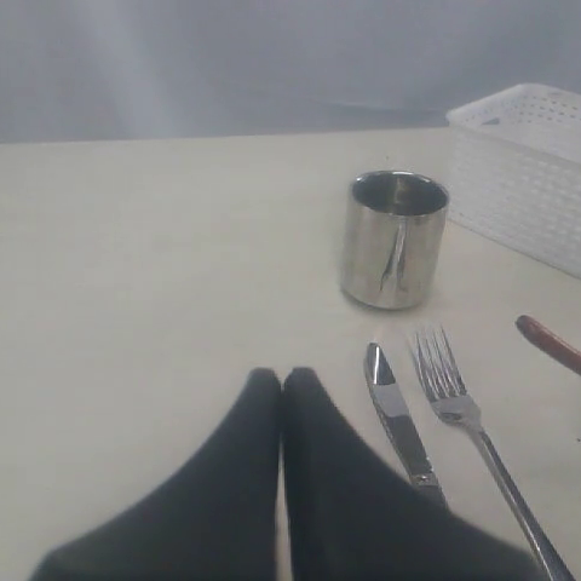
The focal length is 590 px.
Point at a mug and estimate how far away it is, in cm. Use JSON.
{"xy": [391, 237], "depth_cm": 39.5}
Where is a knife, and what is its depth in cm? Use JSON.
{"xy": [397, 418], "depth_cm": 34.2}
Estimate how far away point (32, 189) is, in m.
0.580
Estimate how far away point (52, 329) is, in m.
0.412
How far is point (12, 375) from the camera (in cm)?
37.7
